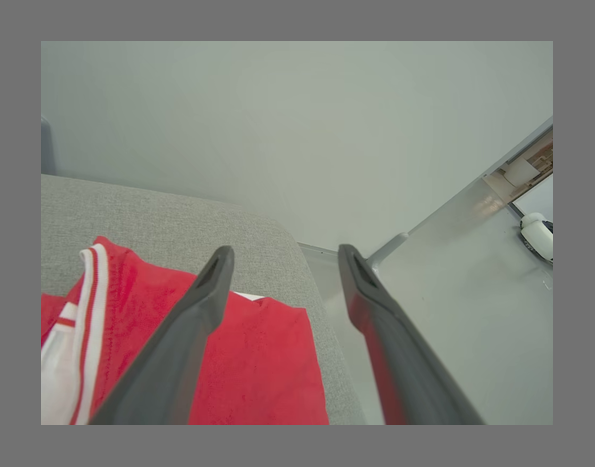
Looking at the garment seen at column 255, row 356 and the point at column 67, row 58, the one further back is the point at column 67, row 58.
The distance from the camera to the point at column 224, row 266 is 9.5 cm.
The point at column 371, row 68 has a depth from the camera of 52.4 cm.
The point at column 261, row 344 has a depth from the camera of 19.8 cm.
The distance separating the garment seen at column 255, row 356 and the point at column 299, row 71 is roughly 49.5 cm.
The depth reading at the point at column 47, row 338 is 11.9 cm.
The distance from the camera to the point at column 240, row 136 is 55.4 cm.
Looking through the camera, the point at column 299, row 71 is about 49.1 cm away.
